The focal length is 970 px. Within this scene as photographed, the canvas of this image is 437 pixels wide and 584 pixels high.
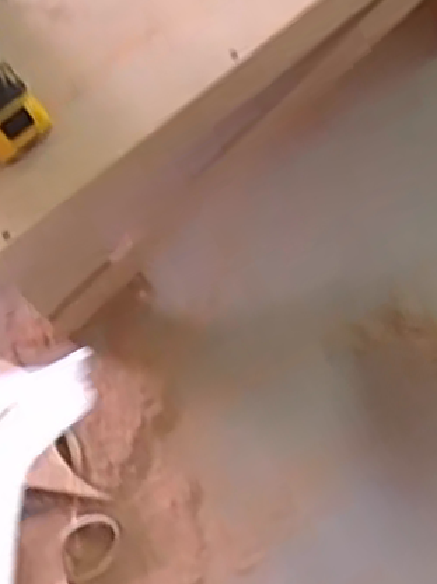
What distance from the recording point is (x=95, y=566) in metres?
1.331

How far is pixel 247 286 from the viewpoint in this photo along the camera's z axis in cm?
140.5

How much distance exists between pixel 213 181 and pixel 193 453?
40.9 centimetres

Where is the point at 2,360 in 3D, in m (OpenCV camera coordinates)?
(-0.309, 0.098, 1.369)

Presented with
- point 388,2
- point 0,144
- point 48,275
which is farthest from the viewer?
point 388,2

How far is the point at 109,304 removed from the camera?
4.523ft

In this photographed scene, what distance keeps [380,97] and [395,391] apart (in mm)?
429

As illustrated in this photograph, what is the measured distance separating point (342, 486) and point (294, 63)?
613mm

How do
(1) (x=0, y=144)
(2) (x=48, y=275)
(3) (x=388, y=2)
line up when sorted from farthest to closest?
1. (3) (x=388, y=2)
2. (2) (x=48, y=275)
3. (1) (x=0, y=144)

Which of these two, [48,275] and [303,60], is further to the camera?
[303,60]

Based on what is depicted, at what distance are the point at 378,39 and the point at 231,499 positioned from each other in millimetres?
687

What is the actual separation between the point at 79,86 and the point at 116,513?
2.129 ft

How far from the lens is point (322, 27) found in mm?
1383

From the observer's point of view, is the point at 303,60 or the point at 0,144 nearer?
the point at 0,144

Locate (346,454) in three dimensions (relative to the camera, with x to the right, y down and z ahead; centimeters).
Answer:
(18.2, 23.2, 138.5)

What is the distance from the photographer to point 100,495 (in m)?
1.334

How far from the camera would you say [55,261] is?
122.0 cm

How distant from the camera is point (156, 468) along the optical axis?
136.5 centimetres

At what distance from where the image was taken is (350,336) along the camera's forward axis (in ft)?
4.598

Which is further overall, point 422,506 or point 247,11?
point 422,506

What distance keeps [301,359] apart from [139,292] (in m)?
0.254

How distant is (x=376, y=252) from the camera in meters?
1.472

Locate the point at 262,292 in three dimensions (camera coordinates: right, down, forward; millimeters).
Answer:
(64, 0, 1406)
